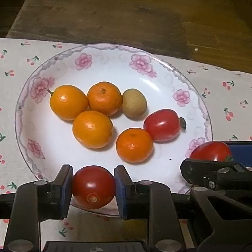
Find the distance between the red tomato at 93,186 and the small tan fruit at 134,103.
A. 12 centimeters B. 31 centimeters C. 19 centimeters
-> A
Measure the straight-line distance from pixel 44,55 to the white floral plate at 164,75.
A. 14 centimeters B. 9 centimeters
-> A
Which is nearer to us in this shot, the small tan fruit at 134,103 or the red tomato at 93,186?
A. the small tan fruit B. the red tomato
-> B
